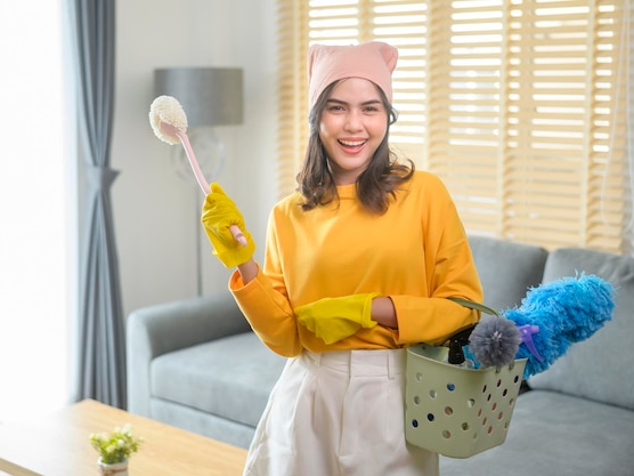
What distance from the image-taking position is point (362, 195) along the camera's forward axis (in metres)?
1.81

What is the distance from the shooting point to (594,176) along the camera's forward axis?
10.9 ft

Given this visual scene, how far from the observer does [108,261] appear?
3.90m

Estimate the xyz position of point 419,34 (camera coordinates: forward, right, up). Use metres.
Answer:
(3.73, 0.40, 0.79)

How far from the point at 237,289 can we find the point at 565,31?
200 cm

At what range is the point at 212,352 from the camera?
3.51 metres

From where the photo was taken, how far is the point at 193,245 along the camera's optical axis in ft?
14.7

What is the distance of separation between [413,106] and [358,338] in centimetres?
217

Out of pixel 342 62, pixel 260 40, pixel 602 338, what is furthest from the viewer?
pixel 260 40

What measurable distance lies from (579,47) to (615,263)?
0.80 metres

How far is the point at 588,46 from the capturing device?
10.7 feet

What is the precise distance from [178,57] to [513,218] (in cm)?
172

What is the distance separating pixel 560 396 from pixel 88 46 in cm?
222

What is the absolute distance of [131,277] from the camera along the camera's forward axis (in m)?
4.23

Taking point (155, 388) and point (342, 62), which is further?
point (155, 388)

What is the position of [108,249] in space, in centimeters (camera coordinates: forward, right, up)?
(390, -85, -5)

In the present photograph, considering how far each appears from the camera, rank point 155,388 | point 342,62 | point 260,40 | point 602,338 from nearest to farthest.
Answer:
point 342,62, point 602,338, point 155,388, point 260,40

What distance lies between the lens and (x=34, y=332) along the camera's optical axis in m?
3.82

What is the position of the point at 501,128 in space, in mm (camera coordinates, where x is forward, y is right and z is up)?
(3503, 675, 401)

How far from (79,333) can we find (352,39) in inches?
65.3

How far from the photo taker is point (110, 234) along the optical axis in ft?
12.8

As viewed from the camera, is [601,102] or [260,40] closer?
[601,102]

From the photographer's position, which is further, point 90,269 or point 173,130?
point 90,269
